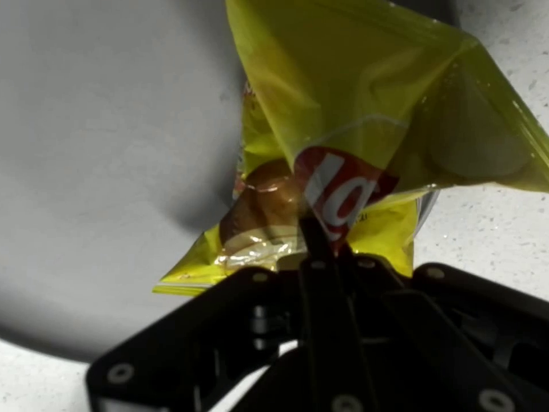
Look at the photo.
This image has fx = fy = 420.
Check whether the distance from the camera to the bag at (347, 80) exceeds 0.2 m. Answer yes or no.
No
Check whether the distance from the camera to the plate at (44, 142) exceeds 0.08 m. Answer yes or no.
Yes
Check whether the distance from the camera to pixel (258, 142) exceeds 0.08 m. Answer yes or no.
Yes
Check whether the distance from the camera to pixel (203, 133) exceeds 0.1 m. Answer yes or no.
Yes
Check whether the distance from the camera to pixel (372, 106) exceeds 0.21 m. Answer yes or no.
No
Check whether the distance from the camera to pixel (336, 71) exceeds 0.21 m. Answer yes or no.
No
